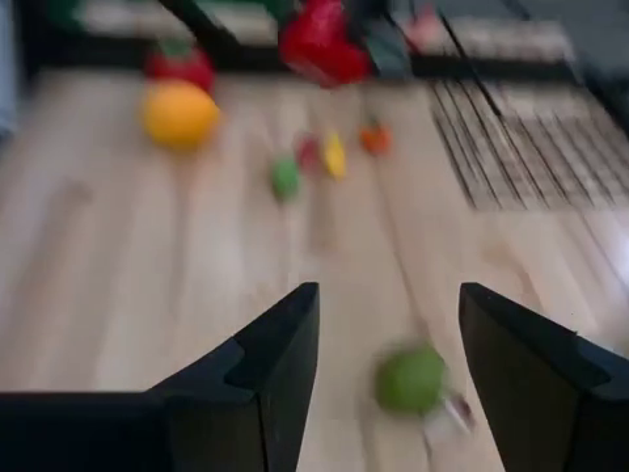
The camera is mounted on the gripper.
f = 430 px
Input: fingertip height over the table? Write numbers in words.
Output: two hundred nine millimetres
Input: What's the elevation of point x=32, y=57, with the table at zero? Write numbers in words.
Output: twenty-eight millimetres
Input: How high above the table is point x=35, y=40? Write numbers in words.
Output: forty-one millimetres
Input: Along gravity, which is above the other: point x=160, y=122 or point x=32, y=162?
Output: point x=160, y=122
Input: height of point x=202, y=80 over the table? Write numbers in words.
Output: forty-four millimetres
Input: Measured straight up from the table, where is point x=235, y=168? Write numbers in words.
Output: zero millimetres
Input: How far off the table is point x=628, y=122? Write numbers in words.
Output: fifteen millimetres
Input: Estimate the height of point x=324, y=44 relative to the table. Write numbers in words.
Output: two hundred thirty-one millimetres
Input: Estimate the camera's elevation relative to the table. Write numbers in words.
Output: three hundred three millimetres
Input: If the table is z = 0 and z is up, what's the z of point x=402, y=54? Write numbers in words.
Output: twenty-six millimetres
